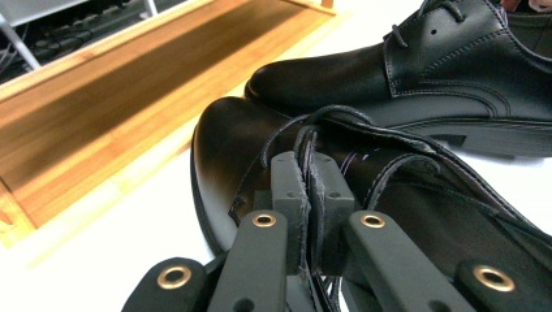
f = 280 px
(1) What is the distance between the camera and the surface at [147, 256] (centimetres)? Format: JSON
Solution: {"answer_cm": 20.4}
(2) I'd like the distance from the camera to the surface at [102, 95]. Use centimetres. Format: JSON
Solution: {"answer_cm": 31.4}
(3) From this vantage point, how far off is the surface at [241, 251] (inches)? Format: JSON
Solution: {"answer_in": 2.4}
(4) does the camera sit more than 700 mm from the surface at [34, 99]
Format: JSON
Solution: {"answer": false}
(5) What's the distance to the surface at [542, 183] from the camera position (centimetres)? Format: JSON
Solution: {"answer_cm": 23.6}
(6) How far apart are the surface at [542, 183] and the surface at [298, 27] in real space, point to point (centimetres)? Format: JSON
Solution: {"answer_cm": 32.5}
